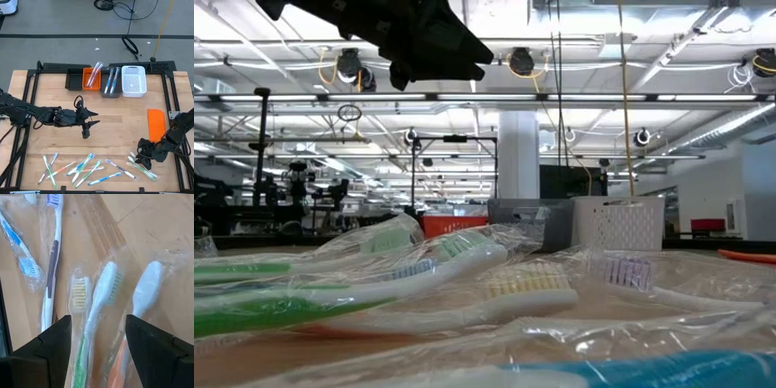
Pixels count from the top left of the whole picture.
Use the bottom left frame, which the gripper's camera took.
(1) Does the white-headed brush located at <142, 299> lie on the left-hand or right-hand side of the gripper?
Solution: Hmm, right.
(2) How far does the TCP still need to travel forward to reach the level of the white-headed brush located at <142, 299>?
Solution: 0.2 in.
